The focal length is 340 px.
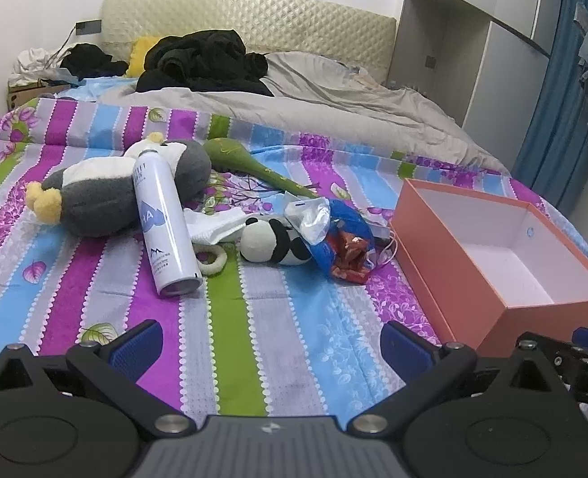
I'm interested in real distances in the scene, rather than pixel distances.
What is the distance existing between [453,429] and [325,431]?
2.6 centimetres

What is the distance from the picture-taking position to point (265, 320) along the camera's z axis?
40.0 centimetres

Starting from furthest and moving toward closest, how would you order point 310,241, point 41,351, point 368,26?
point 368,26 > point 310,241 > point 41,351

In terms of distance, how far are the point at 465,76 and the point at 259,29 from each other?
1.363 metres

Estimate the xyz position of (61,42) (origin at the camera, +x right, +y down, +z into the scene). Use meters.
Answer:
(-1.456, -1.278, 1.480)

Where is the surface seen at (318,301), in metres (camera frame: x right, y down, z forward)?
(0.033, 0.081, 0.437)

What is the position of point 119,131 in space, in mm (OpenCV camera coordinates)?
(-413, -260, 695)

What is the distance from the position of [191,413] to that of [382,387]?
20.1 cm

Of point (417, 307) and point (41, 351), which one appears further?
point (417, 307)

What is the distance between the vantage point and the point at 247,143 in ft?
2.614

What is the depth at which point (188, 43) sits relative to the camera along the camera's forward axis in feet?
3.510

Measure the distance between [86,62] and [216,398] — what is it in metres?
1.893

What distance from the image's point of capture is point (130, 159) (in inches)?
18.66

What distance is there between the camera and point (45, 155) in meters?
0.635

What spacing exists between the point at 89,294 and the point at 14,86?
1754mm

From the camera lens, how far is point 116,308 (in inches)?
14.09

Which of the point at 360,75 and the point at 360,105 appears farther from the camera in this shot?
the point at 360,75

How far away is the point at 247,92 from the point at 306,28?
1.136 meters

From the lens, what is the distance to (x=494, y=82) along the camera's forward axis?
176.5 cm

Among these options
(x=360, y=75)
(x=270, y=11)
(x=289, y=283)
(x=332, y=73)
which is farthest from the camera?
(x=270, y=11)

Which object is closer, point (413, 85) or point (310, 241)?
point (310, 241)

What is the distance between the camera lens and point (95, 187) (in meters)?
0.397

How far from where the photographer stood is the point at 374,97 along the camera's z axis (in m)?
1.144
